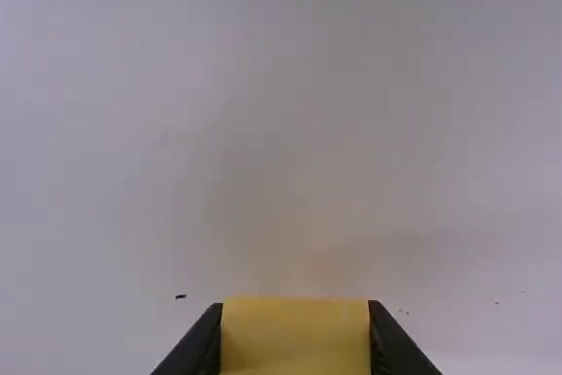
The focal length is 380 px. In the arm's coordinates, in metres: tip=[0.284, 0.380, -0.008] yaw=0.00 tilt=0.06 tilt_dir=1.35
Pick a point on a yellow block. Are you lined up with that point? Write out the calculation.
Yellow block: pixel (294, 355)
Spot straight below the gripper: (300, 324)
Error right in the picture: about -0.001 m
Error up in the picture: about 0.005 m, after correcting for the viewing angle (in raw pixels, the point is below the landing spot)
Picture right, in the arm's axes = (cos(yaw), sin(yaw)) = (cos(0.00), sin(0.00)) = (1.000, 0.000)
Picture up, in the arm's axes = (-sin(yaw), cos(yaw)) = (0.000, 1.000)
Move = error right * picture right + error up * picture up = -0.001 * (1.000, 0.000) + 0.005 * (0.000, 1.000) = (-0.001, 0.005) m
Target = tip + move = (0.284, 0.380) + (-0.001, 0.005) = (0.283, 0.385) m
Length of the move = sqrt((-0.001)^2 + 0.005^2) = 0.005 m
Lined up (within 0.02 m)? 0.005 < 0.02, so yes
